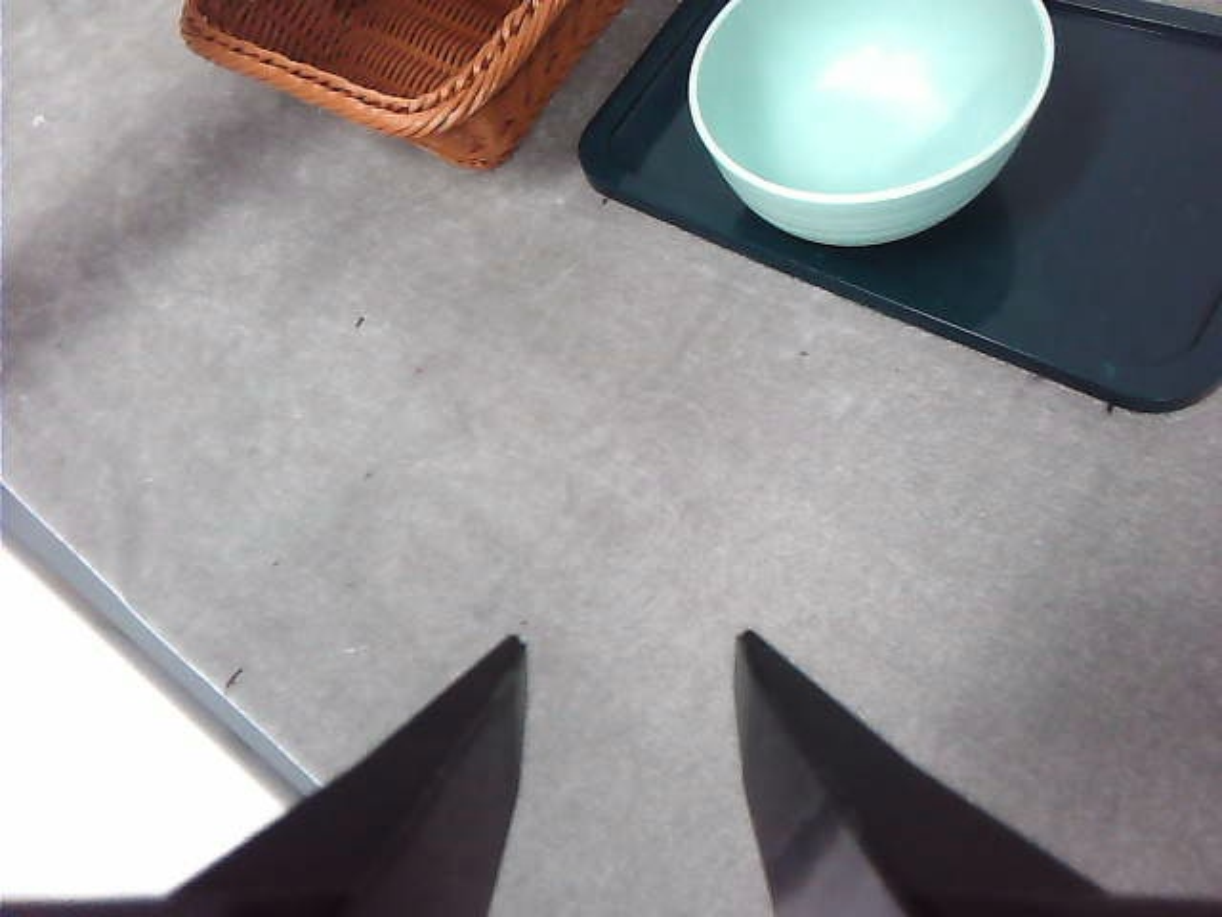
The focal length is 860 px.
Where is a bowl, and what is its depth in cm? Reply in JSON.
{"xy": [854, 119], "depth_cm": 35.1}
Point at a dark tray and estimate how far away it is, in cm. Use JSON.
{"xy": [1079, 272], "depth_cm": 30.5}
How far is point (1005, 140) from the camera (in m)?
0.268
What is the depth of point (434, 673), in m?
0.310
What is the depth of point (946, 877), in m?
0.067
